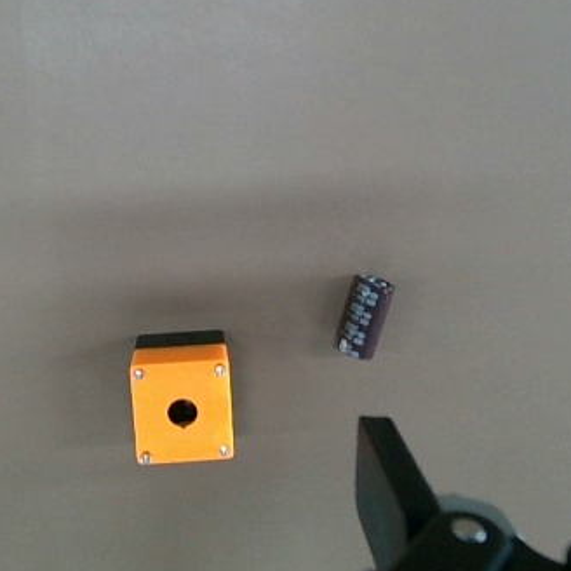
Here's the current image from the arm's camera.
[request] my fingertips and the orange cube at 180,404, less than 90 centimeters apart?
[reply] yes
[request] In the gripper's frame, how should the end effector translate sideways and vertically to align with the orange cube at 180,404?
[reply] left: 0.9 centimeters / down: 14.7 centimeters
